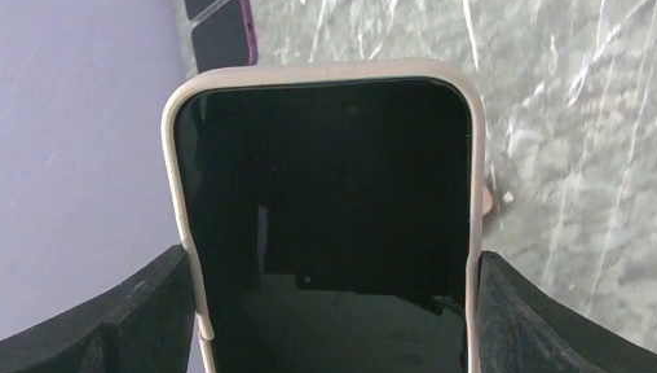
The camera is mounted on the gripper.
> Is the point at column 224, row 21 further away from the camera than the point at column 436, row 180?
yes
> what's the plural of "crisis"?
crises
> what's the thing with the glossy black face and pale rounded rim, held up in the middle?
looks like a phone in a case
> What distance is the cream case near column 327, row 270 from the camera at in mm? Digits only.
137
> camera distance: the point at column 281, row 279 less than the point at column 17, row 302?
yes
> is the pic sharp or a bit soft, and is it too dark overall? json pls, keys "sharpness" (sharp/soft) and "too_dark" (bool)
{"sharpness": "soft", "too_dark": false}
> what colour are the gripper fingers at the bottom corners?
dark grey / black
